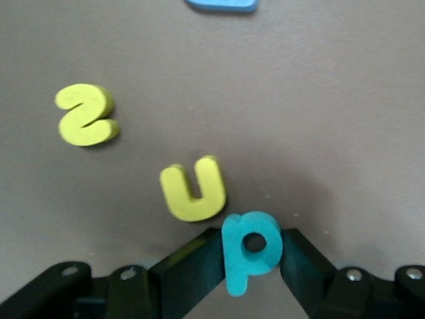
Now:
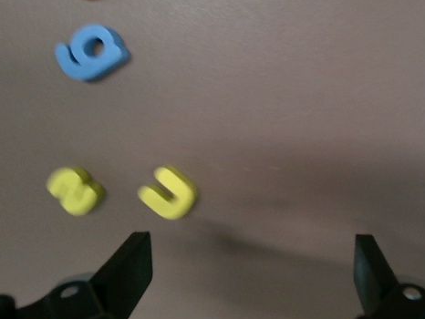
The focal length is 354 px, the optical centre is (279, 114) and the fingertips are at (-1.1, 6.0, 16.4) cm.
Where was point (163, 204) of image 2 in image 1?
[182, 199]
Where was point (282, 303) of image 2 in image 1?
out of view
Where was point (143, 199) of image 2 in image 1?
[163, 181]
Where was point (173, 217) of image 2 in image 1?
[184, 218]
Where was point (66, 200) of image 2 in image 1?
[67, 118]
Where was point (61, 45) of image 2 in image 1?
out of view
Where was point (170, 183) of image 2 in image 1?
[206, 181]
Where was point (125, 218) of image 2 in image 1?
[122, 181]
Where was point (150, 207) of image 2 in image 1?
[165, 195]
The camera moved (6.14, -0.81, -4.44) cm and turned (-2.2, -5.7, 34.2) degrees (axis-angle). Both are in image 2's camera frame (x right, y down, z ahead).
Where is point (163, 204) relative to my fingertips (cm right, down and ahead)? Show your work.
Match in image 1: (182, 199)
Lens distortion: small
Corrected for the turn = (182, 199) rotated by (2.2, 5.7, -34.2) degrees = (276, 213)
Disparity in x = 276 - 163 = 113 px
Pixels from centre = 276 - 279 = -3 px
Depth = (focal length · move right - pixels from centre · move ahead) / disparity = (354 · 6.14 - (-3) · (-4.44)) / 113 = (2173.56 - 13.32) / 113 = 2160.24 / 113 = 19.1 cm
Right of the camera = (x - centre x) · depth / focal length = (163 - 279) · 19.1 / 354 = -6.3 cm
Down from the camera = (y - centre y) · depth / focal length = (204 - 114) · 19.1 / 354 = 4.9 cm
From the fingertips = (right, down, depth) - fingertips = (-6.3, 4.9, 19.1) - (-1.1, 6.0, 16.4) = (-5.2, -1.1, 2.7) cm
If I closed now, would that point be between the fingertips? no
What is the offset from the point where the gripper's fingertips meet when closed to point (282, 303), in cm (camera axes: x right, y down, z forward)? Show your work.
Match in image 1: out of view, so can't triangulate
Depth ≈ 20.1 cm
Right of the camera = (x - centre x) · depth / focal length = (282 - 279) · 20.1 / 354 = 0.2 cm
Down from the camera = (y - centre y) · depth / focal length = (303 - 114) · 20.1 / 354 = 10.7 cm
From the fingertips = (right, down, depth) - fingertips = (0.2, 10.7, 20.1) - (-1.1, 6.0, 16.4) = (1.3, 4.7, 3.7) cm
If I closed now, would that point be between the fingertips? no
